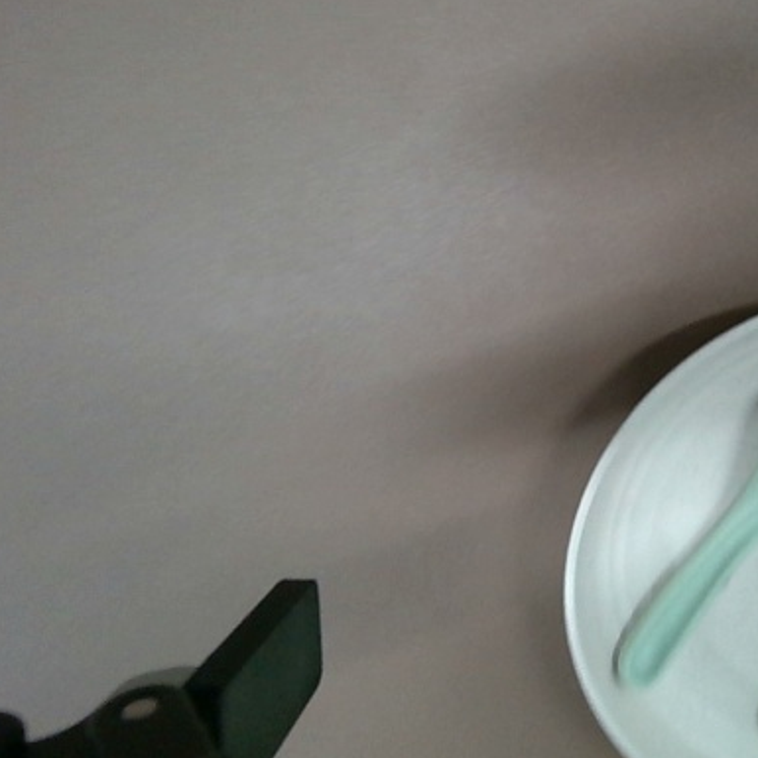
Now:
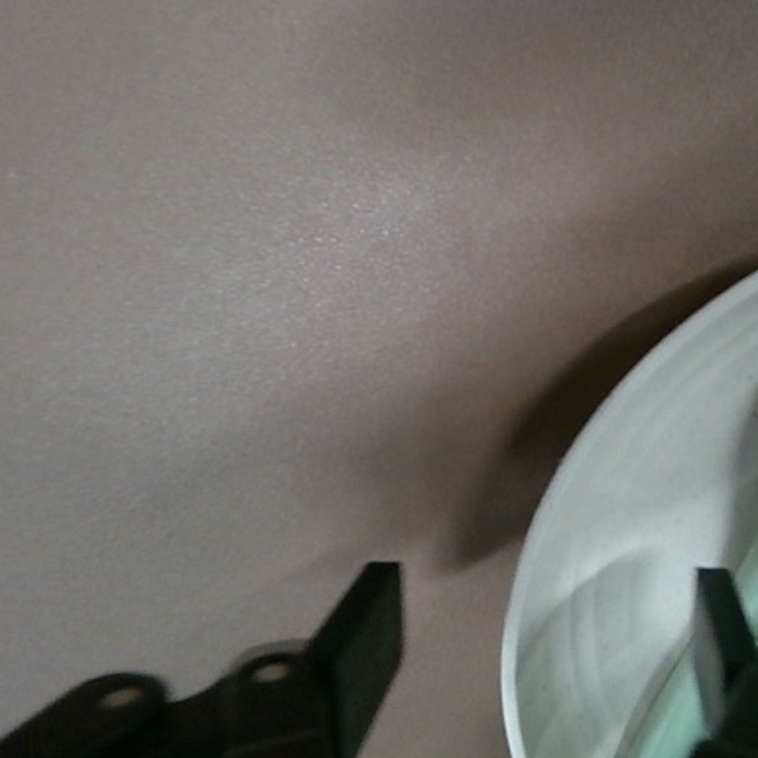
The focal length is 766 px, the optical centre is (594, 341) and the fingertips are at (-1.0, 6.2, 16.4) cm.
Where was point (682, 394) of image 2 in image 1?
[714, 380]
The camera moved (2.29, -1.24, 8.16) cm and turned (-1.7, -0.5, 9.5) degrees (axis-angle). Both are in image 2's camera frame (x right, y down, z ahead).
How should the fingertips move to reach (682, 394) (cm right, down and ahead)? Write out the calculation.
Same point in image 1: (714, 380)
Lens distortion: small
With the camera's turn undone = (714, 380) rotated by (1.7, 0.5, -9.5) degrees = (724, 336)
Parallax in y = 336 - 394 = -58 px
Pixels from centre = 336 - 341 = -5 px
Depth = (focal length * move down - pixels from centre * move ahead) / parallax = (766 * (-1.24) - (-5) * 8.16) / (-58) = (-949.84 - (-40.8)) / (-58) = -909.04 / (-58) = 15.7 cm
Right of the camera = (x - centre x) * depth / focal length = (682 - 594) * 15.7 / 766 = 1.8 cm
Down from the camera = (y - centre y) * depth / focal length = (394 - 341) * 15.7 / 766 = 1.1 cm
From the fingertips = (right, down, depth) - fingertips = (1.8, 1.1, 15.7) - (-1.0, 6.2, 16.4) = (2.8, -5.1, -0.7) cm
Would closing now pinch that exact spot? no
